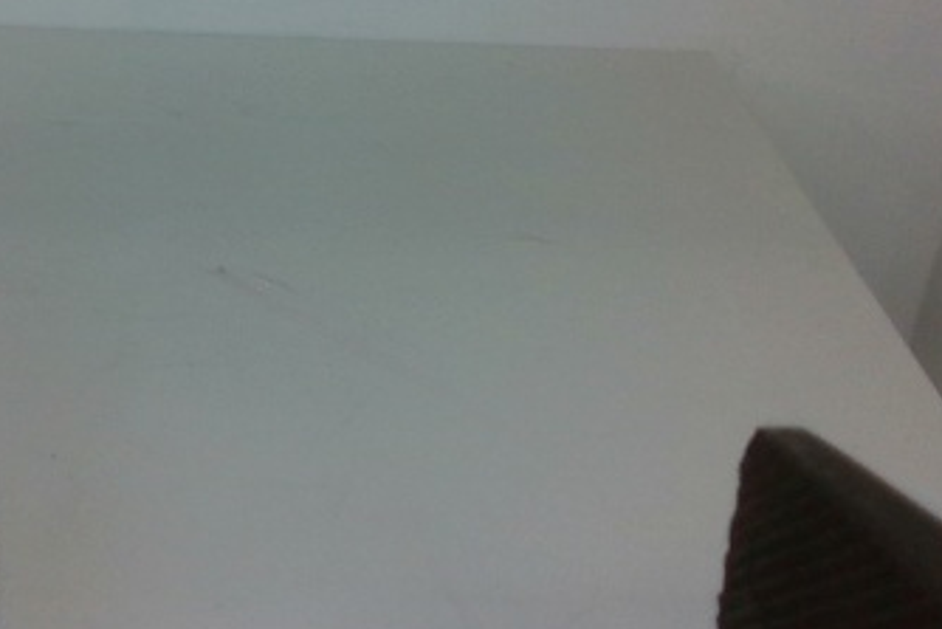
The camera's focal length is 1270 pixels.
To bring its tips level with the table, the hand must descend 169 millimetres.
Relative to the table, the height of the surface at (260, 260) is 0 millimetres.
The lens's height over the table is 252 millimetres.
